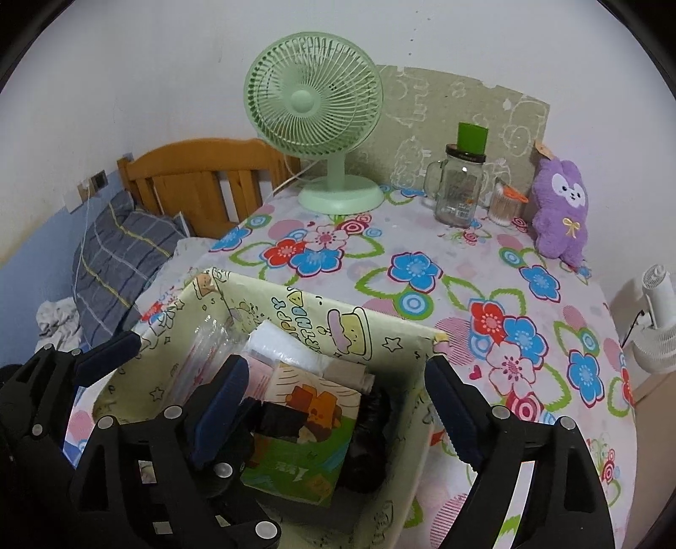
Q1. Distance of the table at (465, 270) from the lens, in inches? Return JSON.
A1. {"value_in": 13.3}

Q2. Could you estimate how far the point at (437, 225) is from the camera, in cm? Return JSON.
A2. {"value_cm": 42.9}

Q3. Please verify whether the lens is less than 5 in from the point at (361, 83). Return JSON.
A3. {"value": false}

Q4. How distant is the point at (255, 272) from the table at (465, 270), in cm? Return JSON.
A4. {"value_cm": 29.6}

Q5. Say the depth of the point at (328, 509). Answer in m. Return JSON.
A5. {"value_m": 0.140}

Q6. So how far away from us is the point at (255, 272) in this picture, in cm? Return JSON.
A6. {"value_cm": 34.7}

